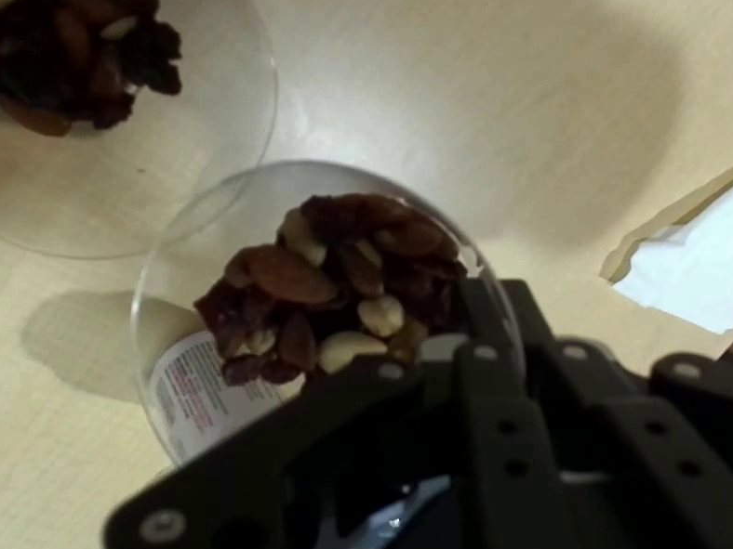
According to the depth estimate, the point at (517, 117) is 33.4 cm from the camera.
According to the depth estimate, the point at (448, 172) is 33.0 cm from the camera.
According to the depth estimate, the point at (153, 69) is 20.5 cm from the camera.
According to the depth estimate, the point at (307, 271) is 18.0 cm from the camera.
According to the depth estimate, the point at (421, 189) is 32.7 cm from the camera.
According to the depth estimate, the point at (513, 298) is 15.4 cm from the camera.
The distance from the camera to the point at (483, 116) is 32.3 cm.
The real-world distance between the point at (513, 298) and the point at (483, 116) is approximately 18.9 cm.
